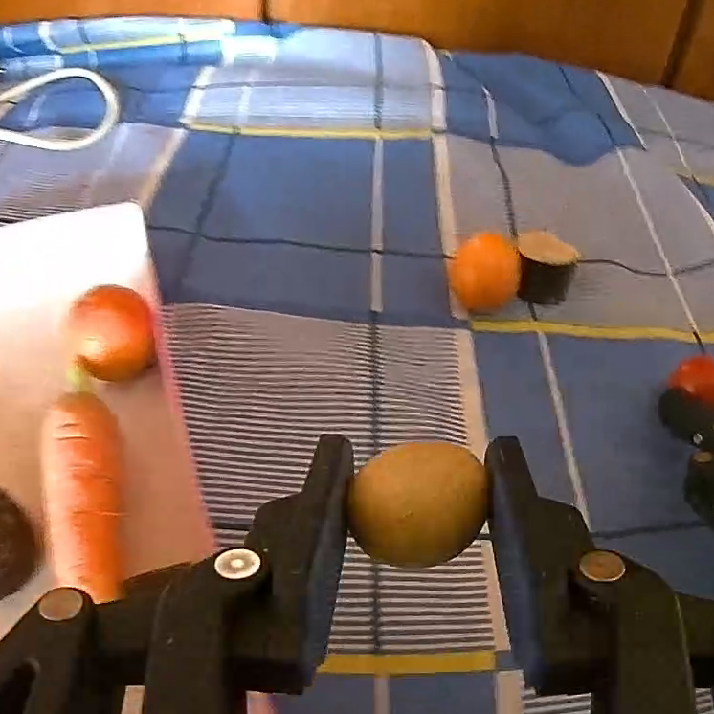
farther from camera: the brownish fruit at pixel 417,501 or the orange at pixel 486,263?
The orange is further away.
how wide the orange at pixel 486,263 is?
Approximately 36 millimetres.
